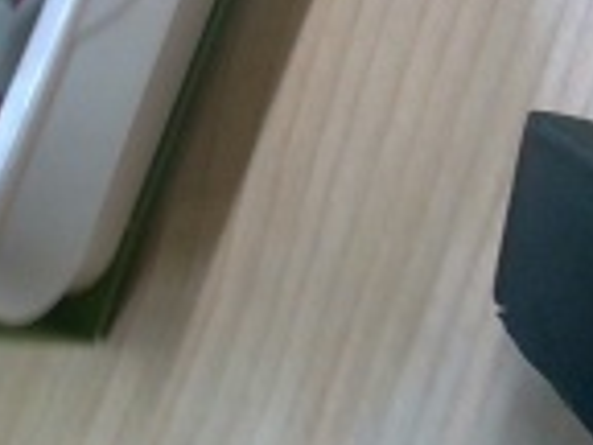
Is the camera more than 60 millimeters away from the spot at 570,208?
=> yep
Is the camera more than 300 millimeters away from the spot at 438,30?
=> nope
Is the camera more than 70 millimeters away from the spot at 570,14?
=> yep
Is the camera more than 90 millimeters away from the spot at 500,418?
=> yep
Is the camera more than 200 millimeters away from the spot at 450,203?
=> nope
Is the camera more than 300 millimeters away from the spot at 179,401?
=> nope
